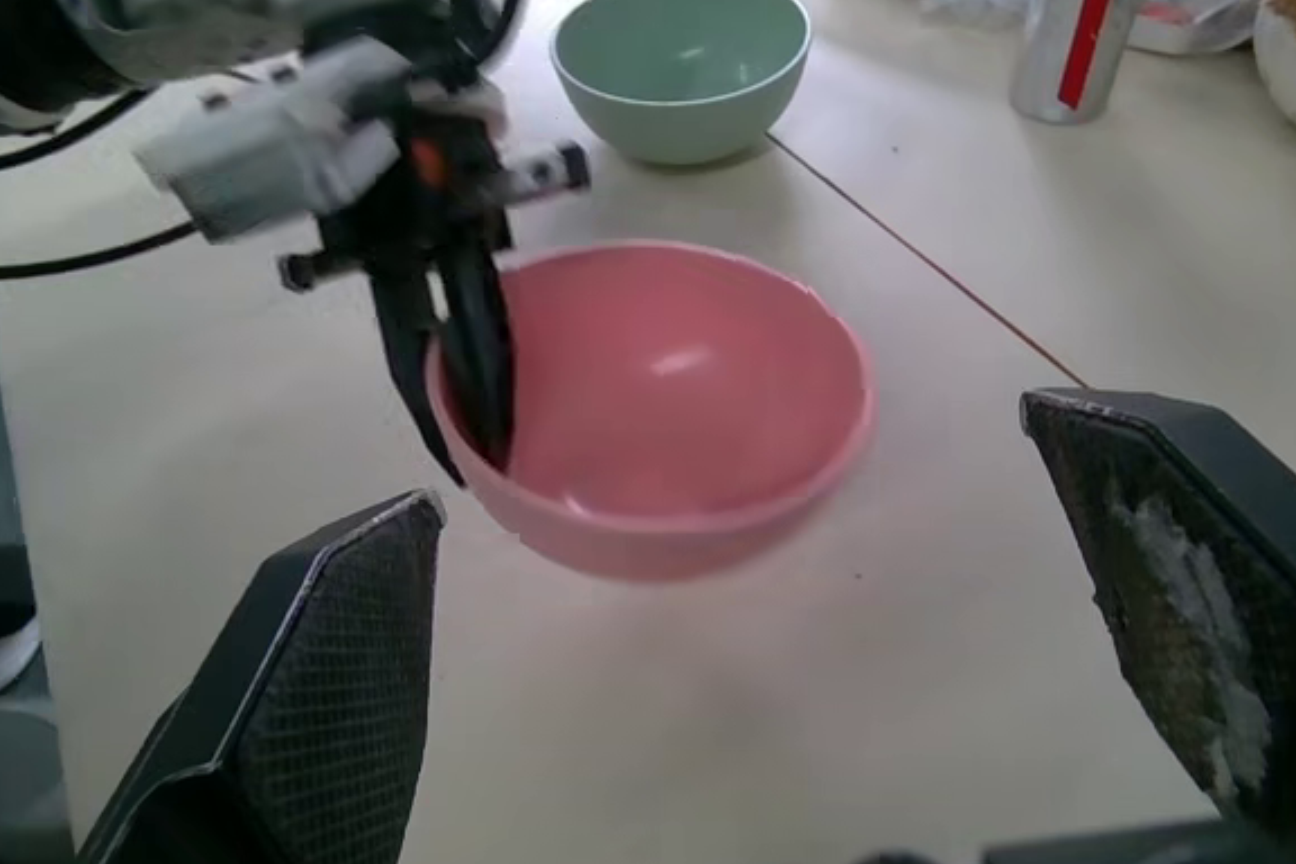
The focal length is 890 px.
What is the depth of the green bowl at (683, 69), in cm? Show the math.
Real span ~ 12.8 cm
Opposite edges: (556, 69), (802, 69)
Span in the image = 802 - 556 = 246 px
Distance from the camera = focal length * real span / span in the image = 890 * 12.8 / 246 = 46.3 cm
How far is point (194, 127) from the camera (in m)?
0.189
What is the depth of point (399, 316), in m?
0.243
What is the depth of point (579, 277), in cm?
27.7
